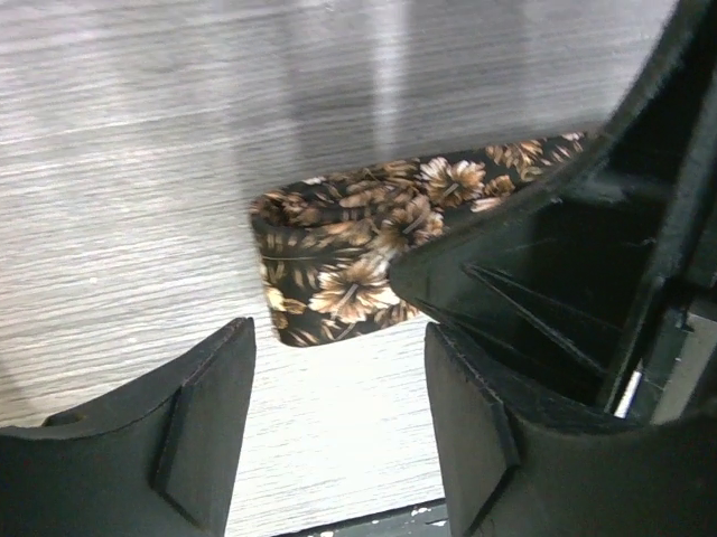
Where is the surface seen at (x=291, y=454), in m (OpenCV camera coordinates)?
(-0.034, 0.095, 0.243)

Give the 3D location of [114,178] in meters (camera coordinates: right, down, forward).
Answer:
(-0.083, -0.031, 0.162)

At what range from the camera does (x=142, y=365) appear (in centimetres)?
20.0

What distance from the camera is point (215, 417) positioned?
0.102 m

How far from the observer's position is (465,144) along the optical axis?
0.181 m

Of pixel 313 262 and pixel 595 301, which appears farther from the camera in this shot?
pixel 313 262

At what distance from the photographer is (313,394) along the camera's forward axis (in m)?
0.226

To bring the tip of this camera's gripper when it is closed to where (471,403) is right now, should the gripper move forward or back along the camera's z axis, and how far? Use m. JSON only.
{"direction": "back", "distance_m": 0.055}

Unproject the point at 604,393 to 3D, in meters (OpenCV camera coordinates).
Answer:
(0.052, 0.027, 0.104)

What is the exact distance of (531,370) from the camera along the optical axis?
5.17 inches

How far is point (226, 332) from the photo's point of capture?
0.420 feet

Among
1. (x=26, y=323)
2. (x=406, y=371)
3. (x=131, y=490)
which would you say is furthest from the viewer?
(x=406, y=371)

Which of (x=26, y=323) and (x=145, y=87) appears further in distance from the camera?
(x=26, y=323)

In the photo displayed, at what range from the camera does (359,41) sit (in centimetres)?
15.7

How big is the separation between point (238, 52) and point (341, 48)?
1.30 inches

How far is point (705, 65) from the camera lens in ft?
0.236

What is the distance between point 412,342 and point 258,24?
0.471ft

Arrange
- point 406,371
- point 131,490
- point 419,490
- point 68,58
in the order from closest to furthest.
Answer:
1. point 131,490
2. point 68,58
3. point 406,371
4. point 419,490

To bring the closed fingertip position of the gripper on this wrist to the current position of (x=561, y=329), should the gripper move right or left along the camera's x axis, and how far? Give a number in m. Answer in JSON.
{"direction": "right", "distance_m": 0.055}

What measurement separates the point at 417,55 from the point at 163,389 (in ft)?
0.435

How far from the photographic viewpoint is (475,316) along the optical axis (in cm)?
14.0

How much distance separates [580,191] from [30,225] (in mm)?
171

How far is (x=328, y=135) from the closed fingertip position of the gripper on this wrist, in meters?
0.069

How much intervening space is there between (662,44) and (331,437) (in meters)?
0.216

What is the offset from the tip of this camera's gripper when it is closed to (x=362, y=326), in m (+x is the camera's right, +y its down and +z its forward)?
(0.008, 0.002, 0.022)

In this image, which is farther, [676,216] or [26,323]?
[26,323]
